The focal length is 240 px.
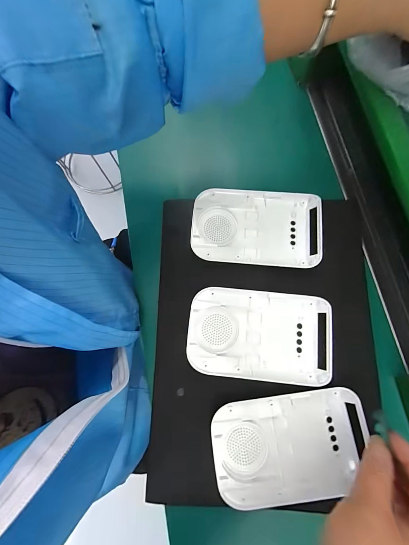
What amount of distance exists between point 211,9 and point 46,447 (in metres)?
0.282

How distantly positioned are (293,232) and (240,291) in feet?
0.354

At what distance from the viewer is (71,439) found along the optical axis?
0.130 meters

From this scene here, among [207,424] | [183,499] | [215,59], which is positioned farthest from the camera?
[207,424]

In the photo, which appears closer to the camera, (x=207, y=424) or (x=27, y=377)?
(x=27, y=377)

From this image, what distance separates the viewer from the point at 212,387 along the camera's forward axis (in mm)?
335

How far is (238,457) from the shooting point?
0.257 m

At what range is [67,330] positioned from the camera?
15.9 centimetres

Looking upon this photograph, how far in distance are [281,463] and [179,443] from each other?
121 mm

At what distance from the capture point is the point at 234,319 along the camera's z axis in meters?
0.284

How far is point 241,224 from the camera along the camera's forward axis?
0.311 meters

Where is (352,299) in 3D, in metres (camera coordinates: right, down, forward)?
(0.206, 0.038, 0.335)

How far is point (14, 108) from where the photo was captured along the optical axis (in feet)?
0.428

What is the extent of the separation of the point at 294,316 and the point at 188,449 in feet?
0.675

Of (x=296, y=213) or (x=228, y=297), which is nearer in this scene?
(x=228, y=297)

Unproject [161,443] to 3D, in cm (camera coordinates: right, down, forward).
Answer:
(-5.3, 21.1, 29.5)

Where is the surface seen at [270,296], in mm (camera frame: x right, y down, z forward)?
(77, 28, 282)

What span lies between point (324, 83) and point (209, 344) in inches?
14.96

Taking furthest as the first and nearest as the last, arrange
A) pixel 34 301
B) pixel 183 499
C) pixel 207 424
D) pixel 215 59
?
pixel 207 424
pixel 183 499
pixel 215 59
pixel 34 301

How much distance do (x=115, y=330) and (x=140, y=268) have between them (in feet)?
0.478

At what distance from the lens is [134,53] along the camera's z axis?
0.159 meters

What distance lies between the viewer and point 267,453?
0.842 ft

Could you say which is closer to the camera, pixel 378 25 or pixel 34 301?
pixel 34 301
